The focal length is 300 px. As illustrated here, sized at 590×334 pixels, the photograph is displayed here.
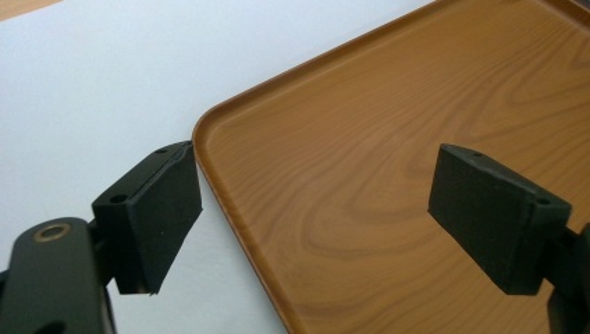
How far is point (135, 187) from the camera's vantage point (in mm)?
75

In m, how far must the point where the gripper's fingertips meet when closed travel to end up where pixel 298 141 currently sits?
0.127

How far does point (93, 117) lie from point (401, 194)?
25.6cm

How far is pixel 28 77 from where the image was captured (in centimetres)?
27.3

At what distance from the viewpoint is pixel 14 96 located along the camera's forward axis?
0.264 m

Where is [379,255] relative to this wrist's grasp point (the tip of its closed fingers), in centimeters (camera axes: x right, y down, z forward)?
(4.5, 5.6, 8.6)

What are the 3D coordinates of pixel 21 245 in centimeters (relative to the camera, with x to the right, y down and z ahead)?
(-5.8, 1.6, 6.3)

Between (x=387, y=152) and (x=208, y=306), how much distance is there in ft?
0.542

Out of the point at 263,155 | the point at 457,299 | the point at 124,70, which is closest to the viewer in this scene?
the point at 457,299

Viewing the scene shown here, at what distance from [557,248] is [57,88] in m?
0.348

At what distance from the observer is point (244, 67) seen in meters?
0.274

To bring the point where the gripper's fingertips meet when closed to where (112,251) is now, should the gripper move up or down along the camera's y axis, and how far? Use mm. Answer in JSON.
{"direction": "down", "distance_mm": 18}

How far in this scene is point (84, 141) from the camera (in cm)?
24.3

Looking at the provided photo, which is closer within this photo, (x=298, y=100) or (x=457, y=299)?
(x=457, y=299)

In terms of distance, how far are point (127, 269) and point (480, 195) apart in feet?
0.309

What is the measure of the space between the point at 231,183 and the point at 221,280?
2.66 inches

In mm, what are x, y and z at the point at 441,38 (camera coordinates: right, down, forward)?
(138, -121, 282)

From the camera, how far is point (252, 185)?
0.221 meters

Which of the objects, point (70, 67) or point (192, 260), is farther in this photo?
point (70, 67)

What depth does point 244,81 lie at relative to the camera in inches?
10.54

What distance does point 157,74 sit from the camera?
0.273 metres

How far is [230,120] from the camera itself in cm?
24.7

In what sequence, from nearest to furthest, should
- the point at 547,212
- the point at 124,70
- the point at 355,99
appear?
the point at 547,212 → the point at 355,99 → the point at 124,70

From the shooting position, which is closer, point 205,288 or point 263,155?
point 205,288

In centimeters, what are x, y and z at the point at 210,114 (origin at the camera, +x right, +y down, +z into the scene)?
(-6.7, -4.2, 24.0)

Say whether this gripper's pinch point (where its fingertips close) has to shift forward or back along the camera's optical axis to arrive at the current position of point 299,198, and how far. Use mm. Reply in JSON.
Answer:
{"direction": "forward", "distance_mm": 105}

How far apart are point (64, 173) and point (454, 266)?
0.289 metres
